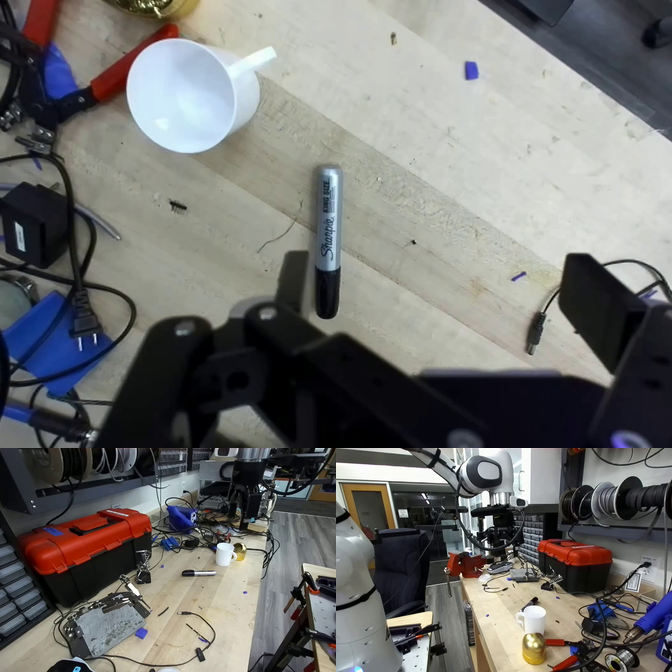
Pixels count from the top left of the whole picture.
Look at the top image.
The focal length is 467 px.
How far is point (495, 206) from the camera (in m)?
0.400
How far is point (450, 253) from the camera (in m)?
0.415
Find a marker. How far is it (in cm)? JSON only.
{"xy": [327, 238], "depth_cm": 39.5}
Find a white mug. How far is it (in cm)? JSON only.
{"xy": [191, 95], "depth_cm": 31.3}
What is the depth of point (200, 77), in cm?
30.9
